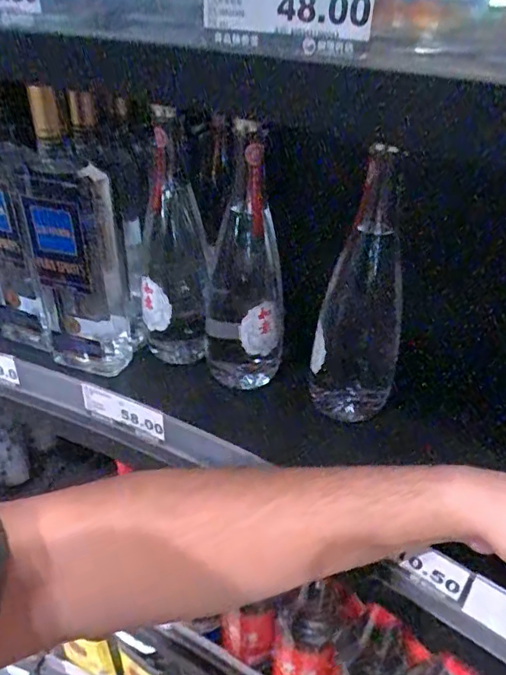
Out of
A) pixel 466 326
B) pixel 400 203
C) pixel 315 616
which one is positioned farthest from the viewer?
pixel 315 616

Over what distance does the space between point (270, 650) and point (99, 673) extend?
471mm

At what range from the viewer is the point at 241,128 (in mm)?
420

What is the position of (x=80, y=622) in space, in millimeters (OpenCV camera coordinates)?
(-95, 157, 293)

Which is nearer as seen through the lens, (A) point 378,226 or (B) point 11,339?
(A) point 378,226

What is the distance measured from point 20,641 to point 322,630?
328 millimetres

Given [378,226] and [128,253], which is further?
[128,253]

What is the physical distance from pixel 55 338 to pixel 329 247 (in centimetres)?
30.2

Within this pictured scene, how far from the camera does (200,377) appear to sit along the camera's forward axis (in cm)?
57.0

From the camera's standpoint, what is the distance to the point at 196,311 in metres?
0.542

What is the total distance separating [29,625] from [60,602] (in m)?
0.024

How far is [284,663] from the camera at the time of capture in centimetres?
56.9

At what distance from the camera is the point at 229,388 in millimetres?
559

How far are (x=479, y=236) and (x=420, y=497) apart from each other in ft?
0.774

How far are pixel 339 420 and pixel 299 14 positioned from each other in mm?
362

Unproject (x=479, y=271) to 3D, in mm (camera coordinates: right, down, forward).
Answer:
(189, -55, 444)

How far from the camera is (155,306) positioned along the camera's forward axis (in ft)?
1.749

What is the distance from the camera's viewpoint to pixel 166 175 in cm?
48.0

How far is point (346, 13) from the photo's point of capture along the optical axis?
237 mm

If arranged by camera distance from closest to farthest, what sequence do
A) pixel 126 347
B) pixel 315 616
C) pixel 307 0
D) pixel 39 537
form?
1. pixel 307 0
2. pixel 39 537
3. pixel 315 616
4. pixel 126 347

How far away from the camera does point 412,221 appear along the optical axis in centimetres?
42.7

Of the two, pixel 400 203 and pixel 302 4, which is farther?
pixel 400 203

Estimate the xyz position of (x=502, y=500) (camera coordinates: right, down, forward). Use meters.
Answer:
(0.140, 0.091, 0.297)
